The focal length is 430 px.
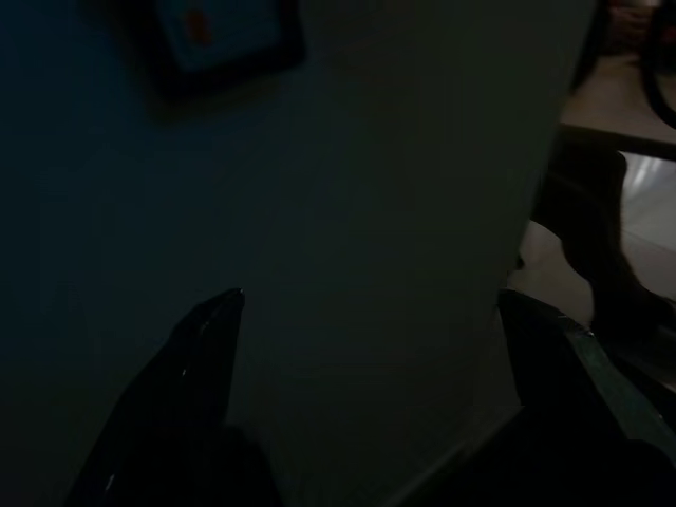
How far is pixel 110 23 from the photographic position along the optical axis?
0.664 ft

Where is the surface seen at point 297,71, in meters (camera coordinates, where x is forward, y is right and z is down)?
(0.262, -0.028, -0.110)

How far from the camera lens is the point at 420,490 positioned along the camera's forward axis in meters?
0.850

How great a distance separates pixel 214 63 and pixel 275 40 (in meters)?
0.035

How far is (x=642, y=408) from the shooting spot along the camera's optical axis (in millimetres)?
72

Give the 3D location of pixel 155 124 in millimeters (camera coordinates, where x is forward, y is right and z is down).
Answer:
(233, -101, -69)

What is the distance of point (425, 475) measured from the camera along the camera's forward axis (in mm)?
822

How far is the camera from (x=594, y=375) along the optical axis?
0.255ft

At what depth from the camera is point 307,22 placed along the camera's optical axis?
252 millimetres

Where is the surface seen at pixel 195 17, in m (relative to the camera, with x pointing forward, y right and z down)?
(0.207, -0.071, -0.113)

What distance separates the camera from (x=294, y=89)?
267mm

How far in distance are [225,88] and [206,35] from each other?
0.101 feet

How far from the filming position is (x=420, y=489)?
2.783 ft

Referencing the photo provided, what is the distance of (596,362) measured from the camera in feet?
0.263

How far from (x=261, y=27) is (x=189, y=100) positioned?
0.180 feet
